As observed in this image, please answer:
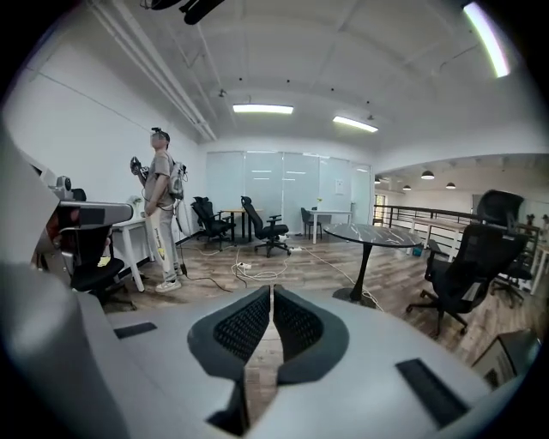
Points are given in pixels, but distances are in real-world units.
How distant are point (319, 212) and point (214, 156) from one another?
10.112 ft

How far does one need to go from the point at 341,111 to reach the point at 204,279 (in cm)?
457.9

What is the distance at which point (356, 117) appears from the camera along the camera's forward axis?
2.660 m

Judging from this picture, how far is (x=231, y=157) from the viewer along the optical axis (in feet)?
10.497

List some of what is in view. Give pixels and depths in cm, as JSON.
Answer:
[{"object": "person", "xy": [161, 219], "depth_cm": 104.5}]

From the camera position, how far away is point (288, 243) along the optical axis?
9.143ft

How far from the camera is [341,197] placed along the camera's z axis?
3.674 m

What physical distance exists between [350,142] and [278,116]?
235.3cm

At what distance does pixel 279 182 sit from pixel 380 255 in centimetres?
288.6

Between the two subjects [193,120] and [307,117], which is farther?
[307,117]

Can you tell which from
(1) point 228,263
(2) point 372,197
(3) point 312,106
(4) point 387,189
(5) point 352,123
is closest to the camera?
(1) point 228,263

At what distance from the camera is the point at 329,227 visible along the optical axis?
1027 millimetres

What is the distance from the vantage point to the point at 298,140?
3.267 metres

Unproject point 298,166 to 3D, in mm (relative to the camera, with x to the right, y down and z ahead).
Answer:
(671, -1553, 3394)

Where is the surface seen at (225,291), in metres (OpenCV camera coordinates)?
(-0.488, 0.694, 1.180)

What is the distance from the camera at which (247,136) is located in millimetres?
3140

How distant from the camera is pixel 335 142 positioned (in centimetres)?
335.2

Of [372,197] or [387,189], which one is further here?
[387,189]
